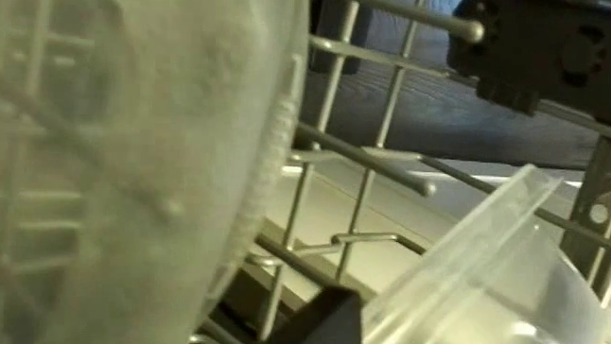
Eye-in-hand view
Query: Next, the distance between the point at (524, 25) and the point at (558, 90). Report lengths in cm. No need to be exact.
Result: approx 3 centimetres
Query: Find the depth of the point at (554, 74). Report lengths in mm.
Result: Depth: 278 millimetres.
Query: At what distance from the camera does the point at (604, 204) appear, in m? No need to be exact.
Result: Roughly 0.27 metres from the viewpoint.
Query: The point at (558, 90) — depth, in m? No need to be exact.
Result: Depth: 0.28 metres.
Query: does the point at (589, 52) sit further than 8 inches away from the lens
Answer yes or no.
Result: yes
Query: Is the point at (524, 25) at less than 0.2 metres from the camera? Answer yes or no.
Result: no
